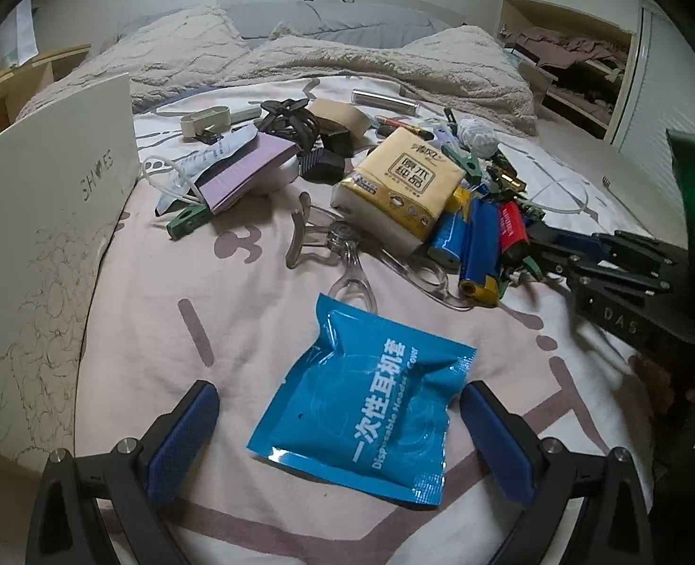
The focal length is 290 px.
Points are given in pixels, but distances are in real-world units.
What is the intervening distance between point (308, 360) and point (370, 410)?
2.7 centimetres

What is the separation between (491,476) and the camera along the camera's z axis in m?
0.079

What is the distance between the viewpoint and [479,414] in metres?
0.087

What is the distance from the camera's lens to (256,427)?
0.082 metres

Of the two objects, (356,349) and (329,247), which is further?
(329,247)

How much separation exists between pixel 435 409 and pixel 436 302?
2.25 inches

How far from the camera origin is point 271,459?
0.076 metres

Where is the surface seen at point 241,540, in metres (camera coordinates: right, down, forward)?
(-0.033, 0.081, 0.060)

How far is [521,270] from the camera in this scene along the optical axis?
15.6 cm

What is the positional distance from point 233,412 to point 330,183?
17.1cm

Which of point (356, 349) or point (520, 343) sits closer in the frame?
point (356, 349)

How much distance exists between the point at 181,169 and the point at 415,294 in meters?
0.194

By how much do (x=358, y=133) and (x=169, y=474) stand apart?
29.6 cm

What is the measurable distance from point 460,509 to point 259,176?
0.622 feet

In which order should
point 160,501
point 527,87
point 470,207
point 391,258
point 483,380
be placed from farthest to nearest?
point 527,87
point 470,207
point 391,258
point 483,380
point 160,501

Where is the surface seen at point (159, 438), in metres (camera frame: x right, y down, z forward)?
(-0.054, 0.044, 0.062)

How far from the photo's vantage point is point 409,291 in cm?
13.8

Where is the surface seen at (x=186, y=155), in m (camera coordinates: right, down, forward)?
(-0.168, -0.138, 0.254)

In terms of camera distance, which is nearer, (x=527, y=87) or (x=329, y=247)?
(x=329, y=247)

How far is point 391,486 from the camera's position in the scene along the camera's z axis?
0.247 feet

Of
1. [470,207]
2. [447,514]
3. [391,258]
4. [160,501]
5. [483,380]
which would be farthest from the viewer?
[470,207]

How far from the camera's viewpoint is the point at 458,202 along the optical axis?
18.3 cm

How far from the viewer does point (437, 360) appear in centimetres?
9.9
